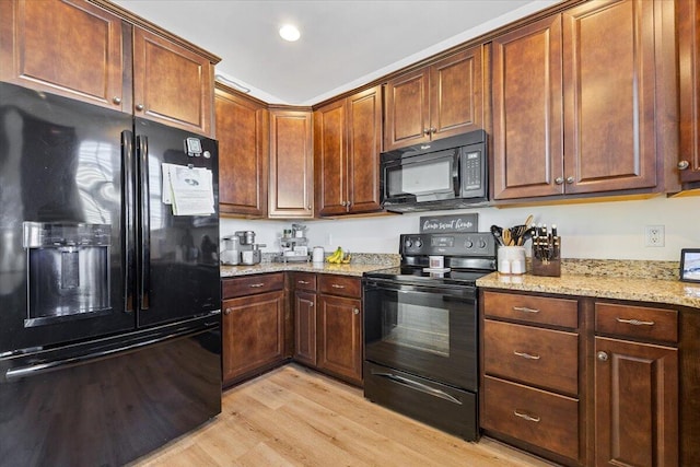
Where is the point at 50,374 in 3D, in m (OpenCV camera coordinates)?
(-1.29, 0.61, 1.33)

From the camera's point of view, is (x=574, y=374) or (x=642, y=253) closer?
(x=574, y=374)

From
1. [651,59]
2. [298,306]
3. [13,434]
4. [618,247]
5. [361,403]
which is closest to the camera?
[13,434]

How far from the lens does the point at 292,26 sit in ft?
7.30

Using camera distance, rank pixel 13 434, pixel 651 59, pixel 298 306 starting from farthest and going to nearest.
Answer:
1. pixel 298 306
2. pixel 651 59
3. pixel 13 434

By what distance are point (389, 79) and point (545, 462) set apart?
2.64 m

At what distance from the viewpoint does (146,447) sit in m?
1.59

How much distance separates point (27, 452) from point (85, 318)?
1.77 ft

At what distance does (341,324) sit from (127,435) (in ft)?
4.52

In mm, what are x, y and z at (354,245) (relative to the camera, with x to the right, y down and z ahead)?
(49, 120, 3055)

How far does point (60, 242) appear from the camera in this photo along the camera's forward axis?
136 cm

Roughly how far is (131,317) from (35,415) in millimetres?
481

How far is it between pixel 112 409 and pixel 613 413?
232cm

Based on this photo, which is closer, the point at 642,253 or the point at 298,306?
the point at 642,253

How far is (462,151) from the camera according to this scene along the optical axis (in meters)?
2.04

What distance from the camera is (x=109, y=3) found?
1596mm

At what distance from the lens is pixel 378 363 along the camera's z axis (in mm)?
2121

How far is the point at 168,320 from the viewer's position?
1.70 m

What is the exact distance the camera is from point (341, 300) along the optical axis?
2365mm

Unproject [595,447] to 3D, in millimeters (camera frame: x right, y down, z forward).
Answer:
(1121, 978, 1397)

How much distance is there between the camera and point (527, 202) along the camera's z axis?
6.31ft

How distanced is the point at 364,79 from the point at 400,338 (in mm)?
2424

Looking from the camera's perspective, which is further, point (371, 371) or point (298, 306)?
point (298, 306)
